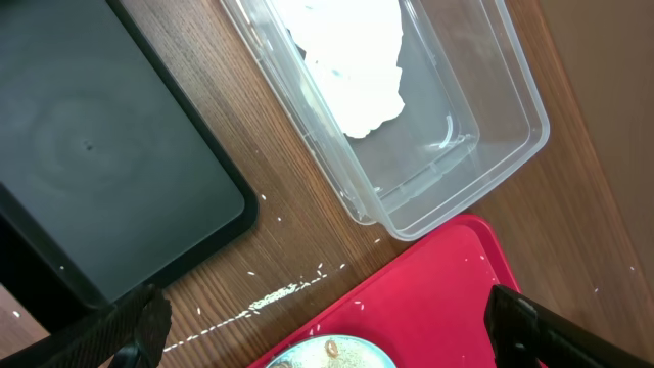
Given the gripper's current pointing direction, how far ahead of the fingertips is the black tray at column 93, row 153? 0.197 meters
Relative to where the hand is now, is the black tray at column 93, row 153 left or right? left
